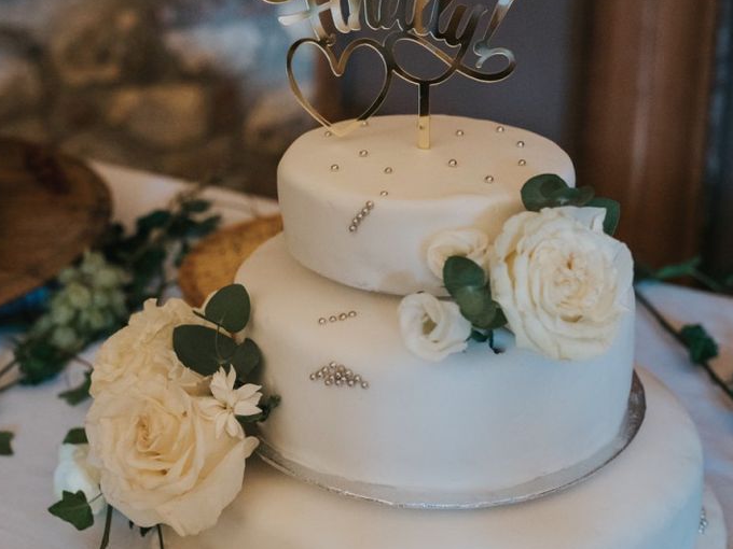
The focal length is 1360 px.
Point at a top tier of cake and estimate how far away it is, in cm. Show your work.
Pixel: (403, 195)
Edge pixels: (285, 225), (563, 152)
Size in pixels = √((563 - 285)² + (225 - 152)²) = 287 px
Actual size ≈ 14.5 cm
Distance from the camera = focal length · actual size / size in pixels = 1360 · 14.5 / 287 = 68.7 cm
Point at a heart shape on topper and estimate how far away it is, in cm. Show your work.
Pixel: (339, 73)
Edge pixels: (287, 69), (388, 88)
Size in pixels = √((388 - 287)² + (88 - 69)²) = 103 px
Actual size ≈ 5.6 cm
Distance from the camera = focal length · actual size / size in pixels = 1360 · 5.6 / 103 = 73.9 cm
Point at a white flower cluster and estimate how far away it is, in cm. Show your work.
Pixel: (164, 427)
Edge pixels: (144, 305), (181, 535)
Size in pixels = √((181 - 144)² + (535 - 305)²) = 233 px
Actual size ≈ 11.4 cm
Distance from the camera = focal length · actual size / size in pixels = 1360 · 11.4 / 233 = 66.5 cm
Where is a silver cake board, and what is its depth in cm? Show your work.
Pixel: (460, 494)
Edge pixels: (266, 462), (632, 439)
Size in pixels = √((632 - 266)² + (462 - 439)²) = 367 px
Actual size ≈ 18.1 cm
Distance from the camera = focal length · actual size / size in pixels = 1360 · 18.1 / 367 = 67.1 cm
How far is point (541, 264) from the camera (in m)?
0.618
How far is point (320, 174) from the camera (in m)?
0.697
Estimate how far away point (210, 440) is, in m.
0.664
